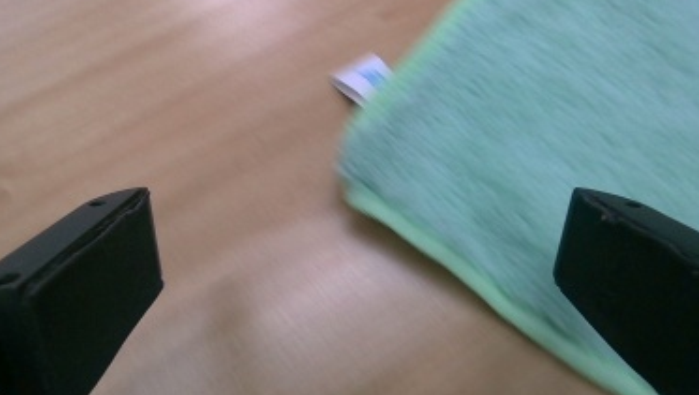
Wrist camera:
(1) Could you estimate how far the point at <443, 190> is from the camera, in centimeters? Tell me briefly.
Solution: The depth of the point at <443, 190> is 13 centimeters.
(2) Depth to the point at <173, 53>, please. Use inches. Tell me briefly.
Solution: The point at <173, 53> sits 6 inches from the camera.
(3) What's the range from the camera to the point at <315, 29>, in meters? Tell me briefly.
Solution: The estimated depth of the point at <315, 29> from the camera is 0.16 meters.
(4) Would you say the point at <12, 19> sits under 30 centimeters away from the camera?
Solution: yes
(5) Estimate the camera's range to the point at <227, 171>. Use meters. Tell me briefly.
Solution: The z-distance from the camera to the point at <227, 171> is 0.14 meters.
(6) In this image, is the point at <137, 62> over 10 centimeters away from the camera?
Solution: yes
